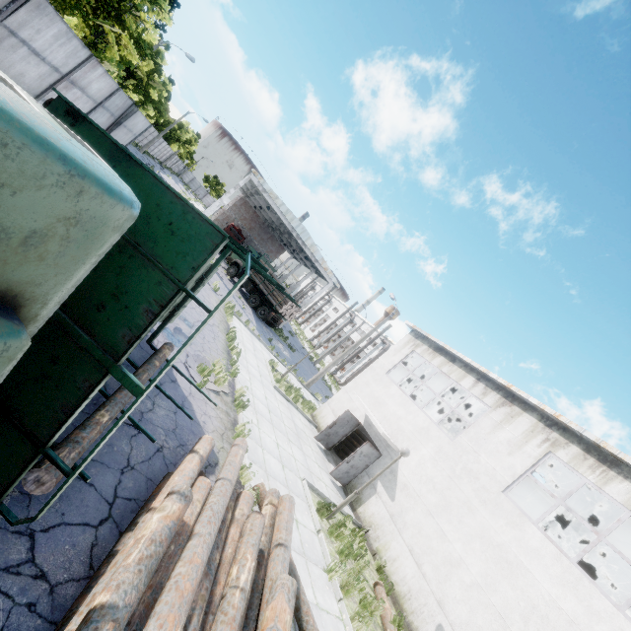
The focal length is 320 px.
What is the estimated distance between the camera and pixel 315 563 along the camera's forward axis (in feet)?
25.3

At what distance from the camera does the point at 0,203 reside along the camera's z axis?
154 cm

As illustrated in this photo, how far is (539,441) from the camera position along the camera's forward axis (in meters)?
10.7

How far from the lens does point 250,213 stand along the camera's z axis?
4903 centimetres

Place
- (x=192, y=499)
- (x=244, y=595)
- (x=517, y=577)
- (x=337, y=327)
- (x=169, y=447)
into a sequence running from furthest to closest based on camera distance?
1. (x=337, y=327)
2. (x=517, y=577)
3. (x=169, y=447)
4. (x=192, y=499)
5. (x=244, y=595)

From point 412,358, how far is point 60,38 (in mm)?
19117

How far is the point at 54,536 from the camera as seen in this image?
11.6 ft

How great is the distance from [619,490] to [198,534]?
11.1m

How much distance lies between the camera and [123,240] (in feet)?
10.1

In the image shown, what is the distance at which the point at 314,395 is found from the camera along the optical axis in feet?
79.5

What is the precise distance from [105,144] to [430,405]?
2178 cm

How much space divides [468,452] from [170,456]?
1061cm

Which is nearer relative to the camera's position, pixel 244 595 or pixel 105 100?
pixel 244 595

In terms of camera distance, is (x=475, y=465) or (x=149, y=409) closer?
(x=149, y=409)

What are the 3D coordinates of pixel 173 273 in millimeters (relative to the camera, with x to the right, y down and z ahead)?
(-1362, -401, 3016)

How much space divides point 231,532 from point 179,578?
1803mm

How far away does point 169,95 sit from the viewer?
4947cm

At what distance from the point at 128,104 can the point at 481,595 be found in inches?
825

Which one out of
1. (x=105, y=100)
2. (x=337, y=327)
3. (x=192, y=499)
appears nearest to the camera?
(x=192, y=499)

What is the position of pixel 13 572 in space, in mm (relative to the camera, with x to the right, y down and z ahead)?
(-2903, 2468, 3031)

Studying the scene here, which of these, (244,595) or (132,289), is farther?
(244,595)

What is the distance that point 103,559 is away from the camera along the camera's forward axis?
378cm

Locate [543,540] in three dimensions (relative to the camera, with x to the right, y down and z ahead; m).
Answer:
(6.43, 6.34, 8.88)
